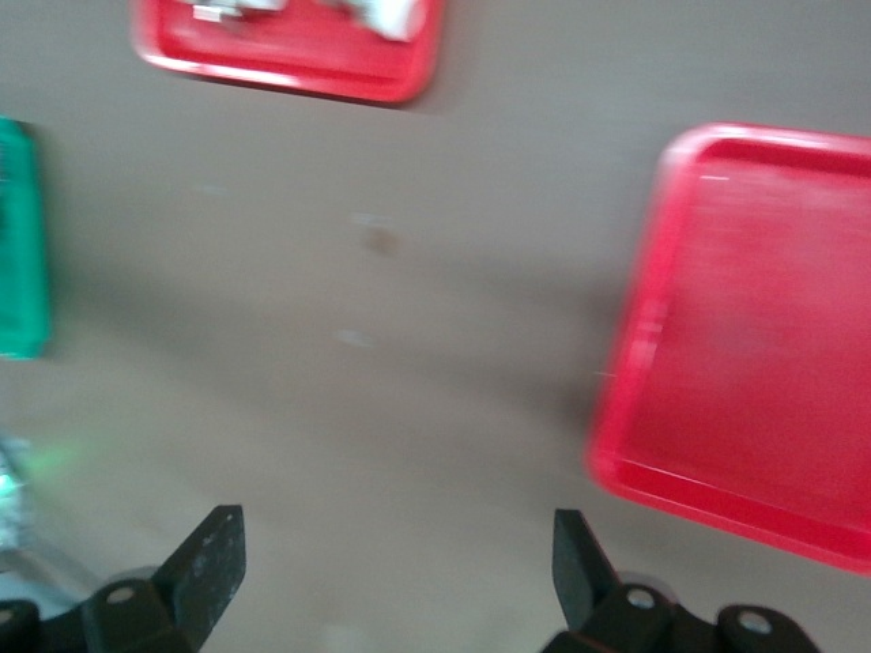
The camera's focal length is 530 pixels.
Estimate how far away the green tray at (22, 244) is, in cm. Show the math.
True size ≈ 32.0 cm
Edges: (25, 135), (25, 358)
Apparent size = 358 - 135 = 223 px
Distance from the camera = focal length × true size / apparent size = 530 × 32.0 / 223 = 76.1 cm
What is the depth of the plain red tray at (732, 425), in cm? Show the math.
True size ≈ 34.4 cm
Edges: (730, 124), (730, 531)
Apparent size = 531 - 124 = 407 px
Distance from the camera = focal length × true size / apparent size = 530 × 34.4 / 407 = 44.8 cm
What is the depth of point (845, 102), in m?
0.39
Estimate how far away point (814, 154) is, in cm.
39.2
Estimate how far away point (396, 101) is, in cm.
50.9
